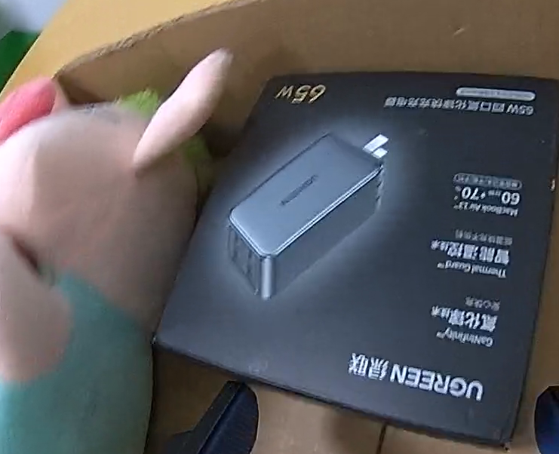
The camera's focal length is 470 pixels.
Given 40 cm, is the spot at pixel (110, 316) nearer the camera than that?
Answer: yes
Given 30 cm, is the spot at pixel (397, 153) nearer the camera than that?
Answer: yes
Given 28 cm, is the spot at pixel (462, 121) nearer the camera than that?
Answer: yes
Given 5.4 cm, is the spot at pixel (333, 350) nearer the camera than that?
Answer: no
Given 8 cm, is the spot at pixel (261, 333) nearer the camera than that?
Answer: no
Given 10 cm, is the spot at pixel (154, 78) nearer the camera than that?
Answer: no
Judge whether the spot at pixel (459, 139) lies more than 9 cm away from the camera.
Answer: yes
